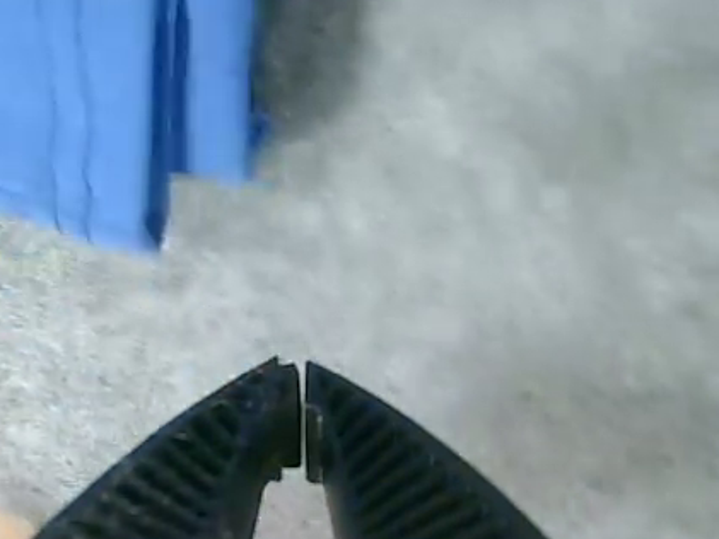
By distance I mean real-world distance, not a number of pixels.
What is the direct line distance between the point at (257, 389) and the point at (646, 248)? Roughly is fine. About 8 cm apart.
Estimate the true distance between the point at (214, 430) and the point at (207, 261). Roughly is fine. Somewhere around 7 cm.
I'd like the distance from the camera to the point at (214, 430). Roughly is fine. Looks like 11 cm.
